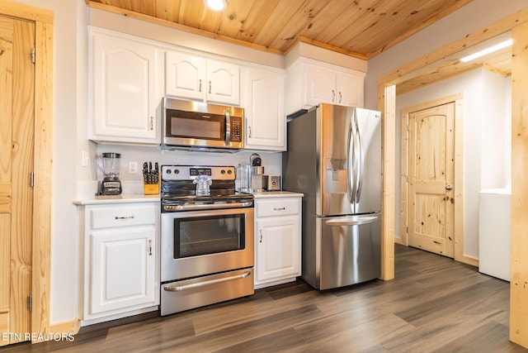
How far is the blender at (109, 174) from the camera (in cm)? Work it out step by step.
Endpoints: (109, 152), (110, 195)
True span ≈ 38.8 cm
Apparent span = sqrt((110 - 109)^2 + (195 - 152)^2) = 43 px
Focal length ≈ 240 px
Depth = focal length * true span / apparent span = 240 * 38.8 / 43 = 216.6 cm
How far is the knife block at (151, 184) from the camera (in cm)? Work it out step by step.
Endpoints: (151, 173), (151, 195)
True span ≈ 19.5 cm
Apparent span = 195 - 173 = 22 px
Depth = focal length * true span / apparent span = 240 * 19.5 / 22 = 212.7 cm
